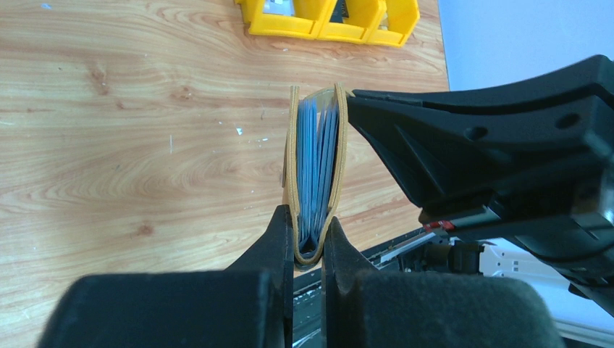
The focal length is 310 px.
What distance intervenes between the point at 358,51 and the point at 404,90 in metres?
0.15

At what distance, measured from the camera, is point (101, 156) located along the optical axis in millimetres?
329

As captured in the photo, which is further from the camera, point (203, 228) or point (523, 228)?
point (203, 228)

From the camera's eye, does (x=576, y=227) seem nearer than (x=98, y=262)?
Yes

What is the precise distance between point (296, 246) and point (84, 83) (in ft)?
1.13

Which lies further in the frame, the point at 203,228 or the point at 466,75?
the point at 466,75

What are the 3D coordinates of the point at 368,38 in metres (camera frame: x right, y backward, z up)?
(0.103, -0.570, 0.254)

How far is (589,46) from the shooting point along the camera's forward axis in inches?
26.35

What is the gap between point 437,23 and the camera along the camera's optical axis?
811 mm

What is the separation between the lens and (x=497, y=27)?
0.80 meters

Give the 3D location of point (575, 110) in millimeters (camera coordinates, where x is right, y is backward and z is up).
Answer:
(99, -116, 25)

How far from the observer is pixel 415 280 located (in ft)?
0.11

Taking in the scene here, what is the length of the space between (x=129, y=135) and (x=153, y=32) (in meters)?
0.13

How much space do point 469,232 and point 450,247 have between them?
0.53 meters

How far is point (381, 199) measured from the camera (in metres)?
0.61

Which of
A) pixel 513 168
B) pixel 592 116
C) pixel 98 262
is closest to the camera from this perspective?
pixel 592 116

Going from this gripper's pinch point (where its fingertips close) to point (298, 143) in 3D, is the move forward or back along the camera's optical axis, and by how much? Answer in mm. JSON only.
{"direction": "back", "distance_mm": 26}

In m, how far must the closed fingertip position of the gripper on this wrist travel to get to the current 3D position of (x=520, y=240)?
0.10

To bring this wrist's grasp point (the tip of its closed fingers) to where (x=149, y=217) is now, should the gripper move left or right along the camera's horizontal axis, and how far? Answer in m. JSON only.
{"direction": "left", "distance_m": 0.185}

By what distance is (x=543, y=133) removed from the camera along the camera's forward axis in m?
0.12

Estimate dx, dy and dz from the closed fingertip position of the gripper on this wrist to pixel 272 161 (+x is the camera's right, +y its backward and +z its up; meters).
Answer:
(-0.058, -0.313, 0.042)

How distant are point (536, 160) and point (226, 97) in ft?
1.23

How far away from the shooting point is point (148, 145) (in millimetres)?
358

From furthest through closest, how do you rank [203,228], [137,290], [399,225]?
1. [399,225]
2. [203,228]
3. [137,290]

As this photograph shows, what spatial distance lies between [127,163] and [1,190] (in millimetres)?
103

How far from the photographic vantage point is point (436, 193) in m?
0.18

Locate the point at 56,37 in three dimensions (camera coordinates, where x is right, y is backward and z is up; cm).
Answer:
(-25.8, -31.2, 14.1)
